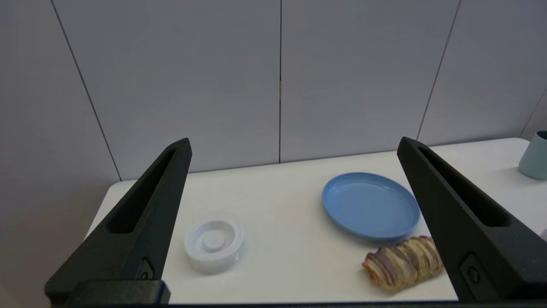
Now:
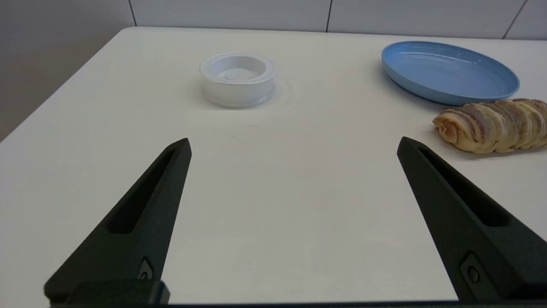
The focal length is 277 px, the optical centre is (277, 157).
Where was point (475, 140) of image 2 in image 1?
[389, 284]
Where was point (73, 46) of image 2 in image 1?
[64, 202]
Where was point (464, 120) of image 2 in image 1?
[379, 269]
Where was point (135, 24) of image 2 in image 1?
[120, 179]
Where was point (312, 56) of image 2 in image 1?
[269, 197]
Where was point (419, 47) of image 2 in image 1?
[350, 178]
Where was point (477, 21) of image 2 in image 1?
[391, 140]
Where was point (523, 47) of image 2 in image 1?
hidden
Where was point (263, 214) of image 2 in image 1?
out of view
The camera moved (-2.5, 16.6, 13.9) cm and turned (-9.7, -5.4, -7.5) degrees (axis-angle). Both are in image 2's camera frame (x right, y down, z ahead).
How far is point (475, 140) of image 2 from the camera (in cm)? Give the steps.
In image 1: (389, 284)
Lens distortion: small
With the camera's turn undone = (389, 284) rotated by (9.7, 5.4, 7.5) degrees = (398, 249)
Disparity in y = 249 - 140 = 109 px
Pixels from centre = 249 - 157 = 92 px
Depth = (focal length * move down - pixels from centre * move ahead) / disparity = (277 * 16.6 - 92 * 13.9) / 109 = (4598.2 - 1278.8) / 109 = 3319.4 / 109 = 30.5 cm
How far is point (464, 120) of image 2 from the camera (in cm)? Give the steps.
In image 1: (379, 269)
Lens distortion: small
With the camera's turn undone = (379, 269) rotated by (9.7, 5.4, 7.5) degrees = (391, 234)
Disparity in y = 234 - 120 = 114 px
Pixels from centre = 234 - 157 = 77 px
Depth = (focal length * move down - pixels from centre * move ahead) / disparity = (277 * 16.6 - 77 * 13.9) / 114 = (4598.2 - 1070.3) / 114 = 3527.9 / 114 = 30.9 cm
